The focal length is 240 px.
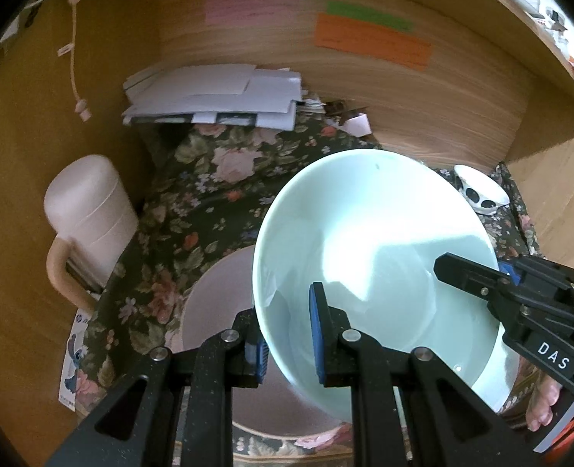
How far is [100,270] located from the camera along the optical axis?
6.71 inches

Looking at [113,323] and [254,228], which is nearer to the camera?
[113,323]

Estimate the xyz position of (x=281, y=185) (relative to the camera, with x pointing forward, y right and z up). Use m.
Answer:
(0.338, -0.008, 0.069)

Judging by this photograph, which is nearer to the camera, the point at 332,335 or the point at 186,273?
the point at 332,335

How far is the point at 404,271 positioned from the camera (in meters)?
0.140

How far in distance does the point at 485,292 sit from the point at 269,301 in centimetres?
11.5

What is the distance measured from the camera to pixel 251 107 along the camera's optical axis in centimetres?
21.9

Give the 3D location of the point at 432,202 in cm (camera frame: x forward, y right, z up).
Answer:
(13.4, 9.6, 2.1)

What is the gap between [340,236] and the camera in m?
0.145

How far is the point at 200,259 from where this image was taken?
251 millimetres

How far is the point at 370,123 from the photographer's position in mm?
388

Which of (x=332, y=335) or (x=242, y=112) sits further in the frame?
(x=242, y=112)

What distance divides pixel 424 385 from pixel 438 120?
0.491m

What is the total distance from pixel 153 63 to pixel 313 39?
10.32 inches

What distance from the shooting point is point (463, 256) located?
12.4cm

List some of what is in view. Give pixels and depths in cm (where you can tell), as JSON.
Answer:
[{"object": "handle", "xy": [59, 268]}, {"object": "pink plate", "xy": [217, 309]}, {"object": "large pale green bowl", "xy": [370, 252], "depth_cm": 14.4}]

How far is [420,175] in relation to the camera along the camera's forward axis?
0.130 meters

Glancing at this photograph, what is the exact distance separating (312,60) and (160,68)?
257mm
